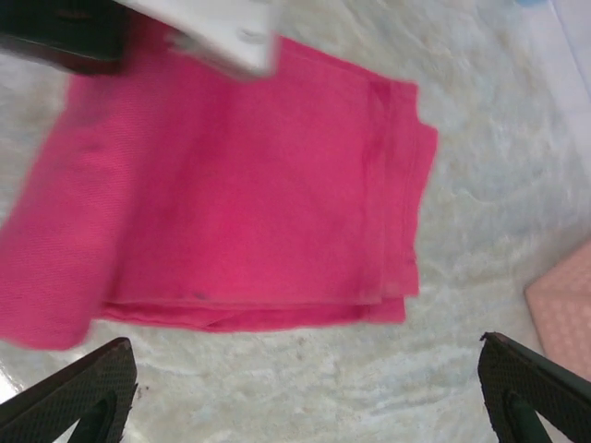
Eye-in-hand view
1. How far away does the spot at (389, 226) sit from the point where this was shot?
About 35.1 centimeters
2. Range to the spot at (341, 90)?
About 33.5 centimeters
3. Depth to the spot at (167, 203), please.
About 26.4 centimeters
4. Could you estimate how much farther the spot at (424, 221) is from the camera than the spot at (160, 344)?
About 10.2 centimeters
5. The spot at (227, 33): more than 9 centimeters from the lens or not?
Yes
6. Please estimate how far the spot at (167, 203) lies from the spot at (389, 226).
About 20.3 centimeters
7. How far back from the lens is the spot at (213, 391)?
About 28.6 centimeters
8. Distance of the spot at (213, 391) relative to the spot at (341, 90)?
About 28.2 centimeters
